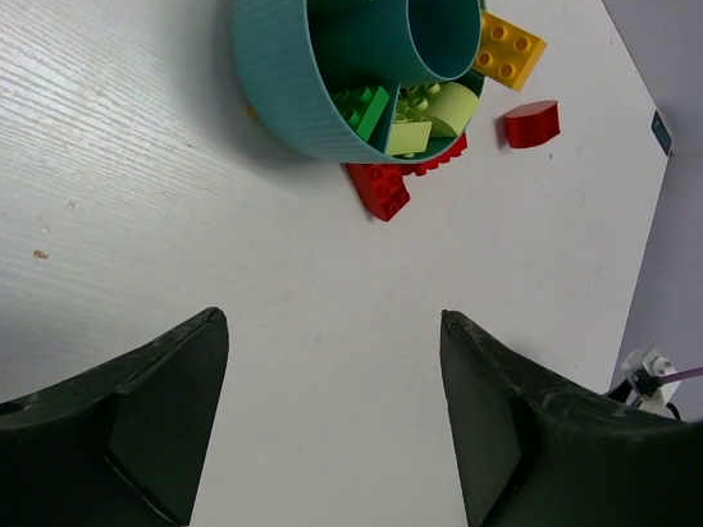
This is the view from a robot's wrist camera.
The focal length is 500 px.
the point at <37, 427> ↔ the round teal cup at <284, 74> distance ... 9.0 inches
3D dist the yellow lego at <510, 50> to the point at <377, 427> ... 12.7 inches
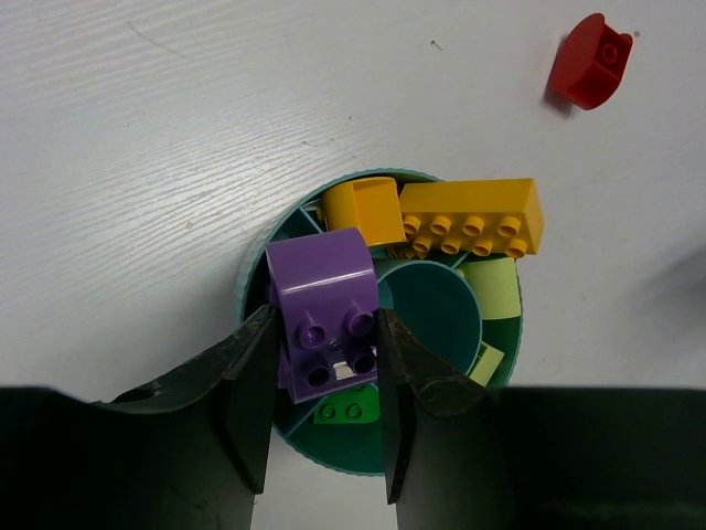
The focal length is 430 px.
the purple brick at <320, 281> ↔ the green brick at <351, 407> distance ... 5.5 inches
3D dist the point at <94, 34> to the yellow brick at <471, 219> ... 9.3 inches
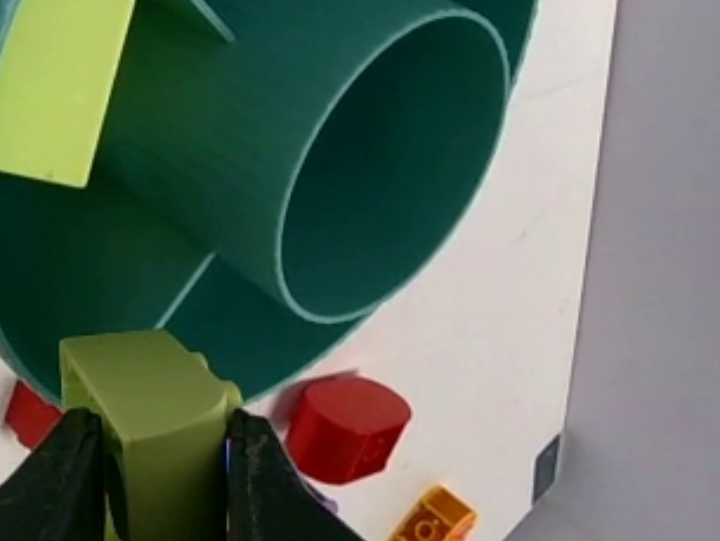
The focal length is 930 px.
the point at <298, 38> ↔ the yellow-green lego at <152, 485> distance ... 3.0 inches
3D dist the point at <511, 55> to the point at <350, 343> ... 9.6 inches
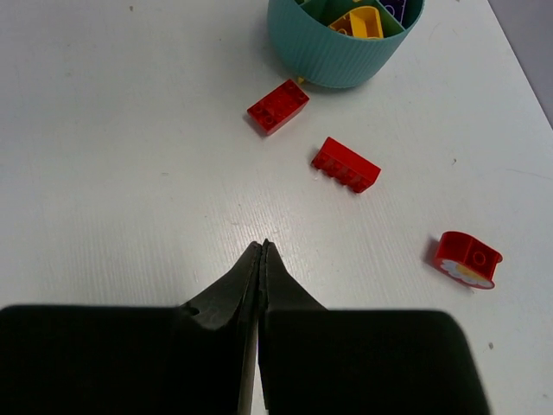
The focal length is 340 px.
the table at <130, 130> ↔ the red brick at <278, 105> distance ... 6.0 inches
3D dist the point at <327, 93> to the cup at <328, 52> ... 3.0 inches
